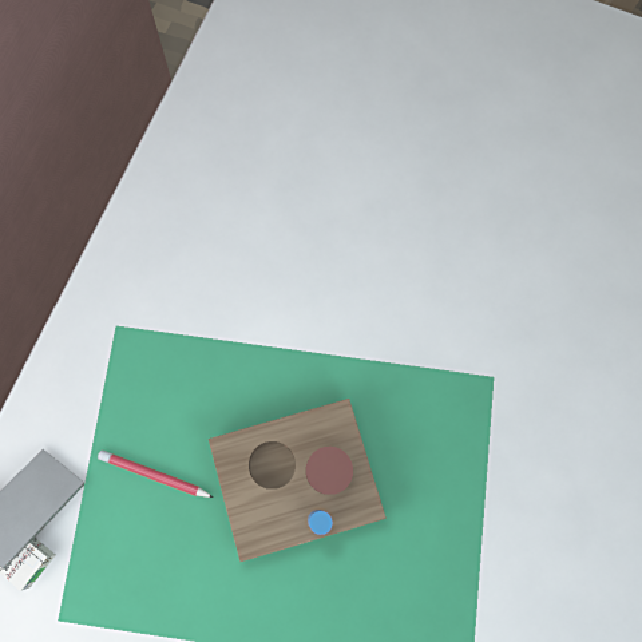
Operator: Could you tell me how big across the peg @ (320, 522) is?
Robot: 1.8 cm
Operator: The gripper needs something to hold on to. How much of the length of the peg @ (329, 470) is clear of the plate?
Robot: 1.8 cm
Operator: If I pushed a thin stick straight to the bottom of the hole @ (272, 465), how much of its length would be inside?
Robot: 2.4 cm
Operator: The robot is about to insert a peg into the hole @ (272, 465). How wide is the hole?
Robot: 4.1 cm
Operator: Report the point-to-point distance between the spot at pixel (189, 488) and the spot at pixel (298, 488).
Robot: 10.3 cm
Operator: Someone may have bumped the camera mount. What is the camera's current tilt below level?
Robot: 77°
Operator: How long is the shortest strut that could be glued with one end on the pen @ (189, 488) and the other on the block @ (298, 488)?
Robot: 1.1 cm
